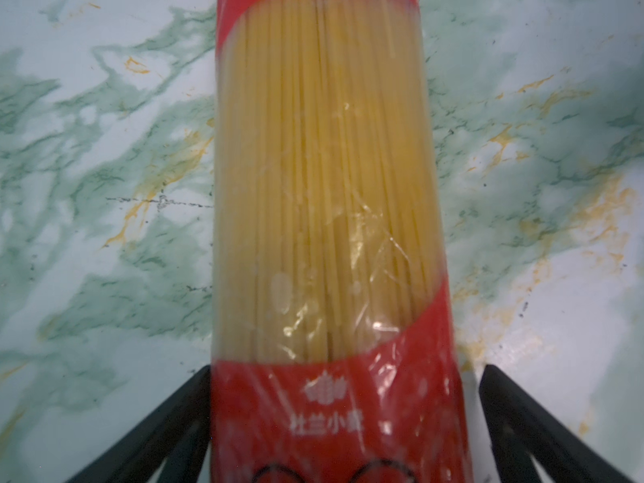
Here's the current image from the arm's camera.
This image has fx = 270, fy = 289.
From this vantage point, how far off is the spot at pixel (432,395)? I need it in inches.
2.9 inches.

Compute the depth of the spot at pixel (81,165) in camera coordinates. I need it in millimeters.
124 millimeters.

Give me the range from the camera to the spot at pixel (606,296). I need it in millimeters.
97 millimeters.

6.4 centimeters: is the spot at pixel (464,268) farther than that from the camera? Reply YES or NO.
YES.

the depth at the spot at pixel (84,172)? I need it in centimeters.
12.4 centimeters.

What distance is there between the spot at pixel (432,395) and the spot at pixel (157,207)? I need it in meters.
0.120 meters.

